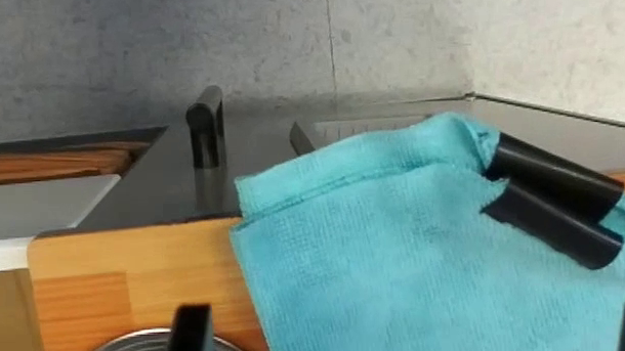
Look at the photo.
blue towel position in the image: (448, 327)
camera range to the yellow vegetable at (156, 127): No yellow vegetable visible
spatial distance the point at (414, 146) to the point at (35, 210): 19.6 cm
